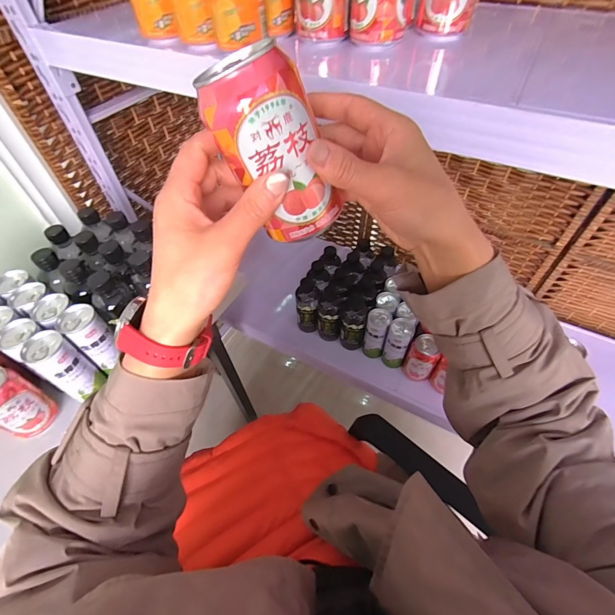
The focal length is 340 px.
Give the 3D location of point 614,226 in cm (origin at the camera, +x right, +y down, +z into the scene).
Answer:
(65.5, -17.3, 71.8)

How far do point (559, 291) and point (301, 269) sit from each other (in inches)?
27.50

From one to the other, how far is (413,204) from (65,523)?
0.322 m

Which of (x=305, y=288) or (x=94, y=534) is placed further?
(x=305, y=288)

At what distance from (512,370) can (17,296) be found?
666 millimetres

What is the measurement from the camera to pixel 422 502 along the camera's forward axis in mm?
230

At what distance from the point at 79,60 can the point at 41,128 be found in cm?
15.6

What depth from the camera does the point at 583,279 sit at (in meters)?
0.824

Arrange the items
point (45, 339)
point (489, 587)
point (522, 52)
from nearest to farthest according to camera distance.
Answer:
1. point (489, 587)
2. point (45, 339)
3. point (522, 52)

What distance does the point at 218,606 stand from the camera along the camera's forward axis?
0.605ft

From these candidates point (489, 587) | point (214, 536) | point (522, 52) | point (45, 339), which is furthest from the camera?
point (522, 52)

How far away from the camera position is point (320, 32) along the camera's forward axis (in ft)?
1.365

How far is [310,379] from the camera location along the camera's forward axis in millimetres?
1314

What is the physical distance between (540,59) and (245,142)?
707 millimetres

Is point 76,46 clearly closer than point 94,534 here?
No

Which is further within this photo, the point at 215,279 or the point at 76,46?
the point at 76,46

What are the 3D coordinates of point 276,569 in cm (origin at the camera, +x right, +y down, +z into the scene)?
(-2.1, 17.8, 22.9)

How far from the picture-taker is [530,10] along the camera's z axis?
567 millimetres

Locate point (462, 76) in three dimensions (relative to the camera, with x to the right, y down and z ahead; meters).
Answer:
(0.312, -0.467, 0.679)

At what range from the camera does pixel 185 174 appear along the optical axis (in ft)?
0.709

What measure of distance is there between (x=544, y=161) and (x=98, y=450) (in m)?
0.442

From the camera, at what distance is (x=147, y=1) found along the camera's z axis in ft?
1.381

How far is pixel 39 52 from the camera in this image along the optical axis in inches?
22.07
